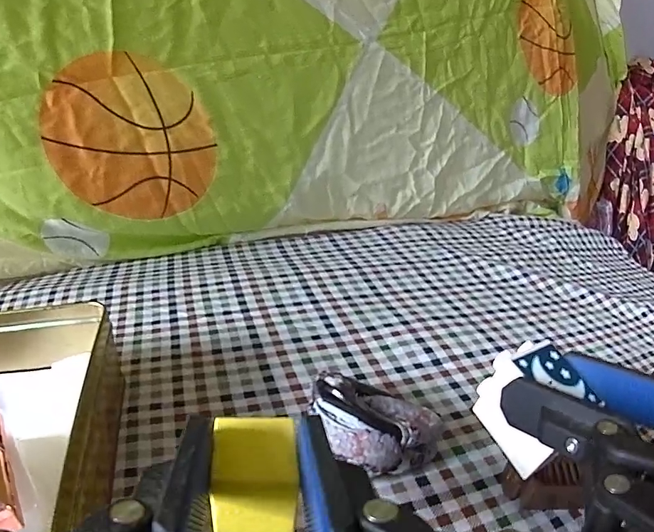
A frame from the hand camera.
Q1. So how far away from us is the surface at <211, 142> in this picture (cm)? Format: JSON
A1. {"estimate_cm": 37.3}

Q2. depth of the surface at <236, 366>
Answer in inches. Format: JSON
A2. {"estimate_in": 10.5}

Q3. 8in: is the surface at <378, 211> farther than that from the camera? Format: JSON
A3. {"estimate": true}

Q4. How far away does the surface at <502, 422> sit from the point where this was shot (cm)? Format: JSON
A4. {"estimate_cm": 14.7}

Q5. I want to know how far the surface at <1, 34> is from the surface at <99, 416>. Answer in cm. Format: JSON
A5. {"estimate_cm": 32.1}

